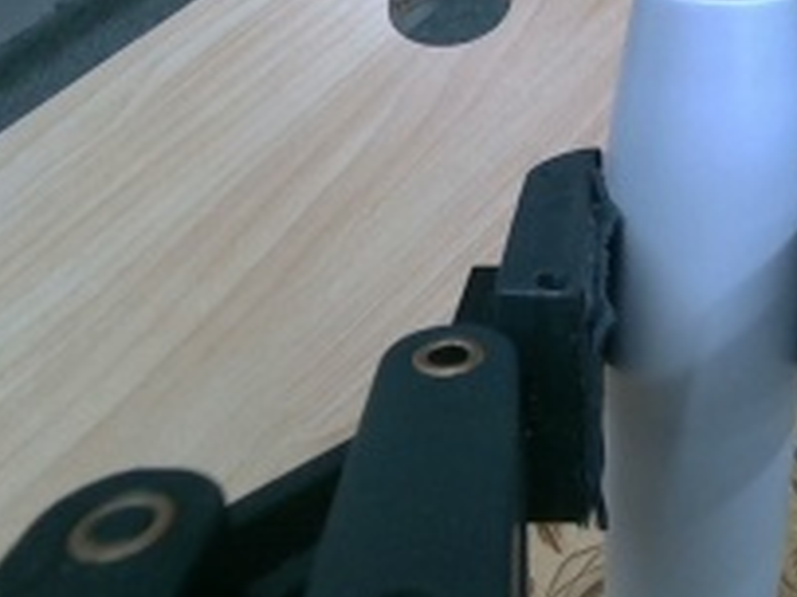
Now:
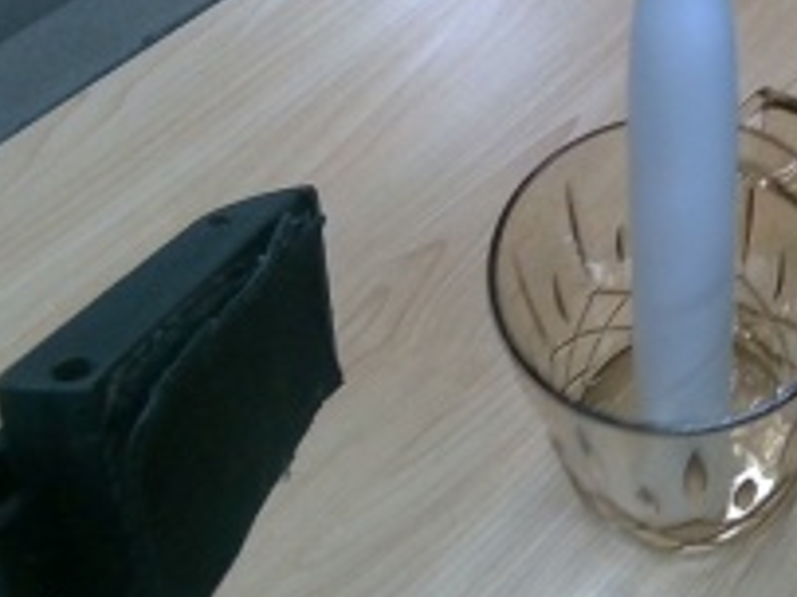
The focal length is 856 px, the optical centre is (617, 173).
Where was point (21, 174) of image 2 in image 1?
out of view
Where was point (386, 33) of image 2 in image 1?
[307, 115]
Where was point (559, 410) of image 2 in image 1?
out of view
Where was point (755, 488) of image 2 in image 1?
out of view
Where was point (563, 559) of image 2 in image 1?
out of view
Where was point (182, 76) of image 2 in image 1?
[52, 167]
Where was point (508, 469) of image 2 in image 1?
out of view
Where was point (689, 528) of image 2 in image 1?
out of view
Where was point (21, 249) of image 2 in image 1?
out of view
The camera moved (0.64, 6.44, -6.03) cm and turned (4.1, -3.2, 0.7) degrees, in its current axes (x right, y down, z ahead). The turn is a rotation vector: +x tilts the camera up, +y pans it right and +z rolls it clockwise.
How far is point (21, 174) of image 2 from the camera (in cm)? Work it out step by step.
Same point in image 1: out of view, so can't triangulate
Depth ≈ 34.2 cm
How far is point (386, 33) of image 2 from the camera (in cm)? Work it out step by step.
Same point in image 1: (307, 115)
Lens distortion: small
Corrected for the turn = (307, 115) rotated by (-4.1, 3.2, -0.7) degrees = (360, 180)
Shift in y = 180 - 33 = 147 px
Pixels from centre = 180 - 173 = 7 px
Depth = (focal length * move down - pixels from centre * move ahead) / shift = (856 * 6.44 - 7 * (-6.03)) / 147 = (5512.64 - (-42.21)) / 147 = 5554.85 / 147 = 37.8 cm
